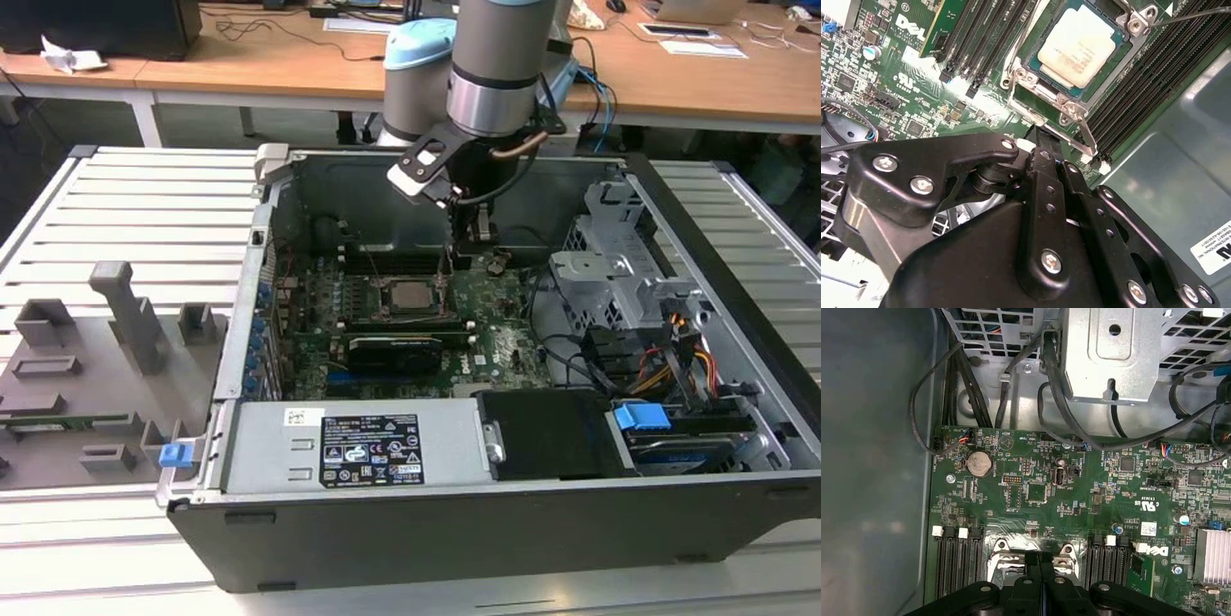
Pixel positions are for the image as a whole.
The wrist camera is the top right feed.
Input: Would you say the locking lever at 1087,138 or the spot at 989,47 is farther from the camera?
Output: locking lever at 1087,138
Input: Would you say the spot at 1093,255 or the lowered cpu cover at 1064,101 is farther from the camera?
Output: lowered cpu cover at 1064,101
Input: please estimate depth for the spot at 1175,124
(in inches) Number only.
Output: 7.5
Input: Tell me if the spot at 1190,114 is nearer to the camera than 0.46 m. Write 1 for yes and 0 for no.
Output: 1
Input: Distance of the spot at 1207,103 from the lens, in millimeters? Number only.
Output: 178
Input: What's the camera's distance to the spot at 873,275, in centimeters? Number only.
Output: 18.0
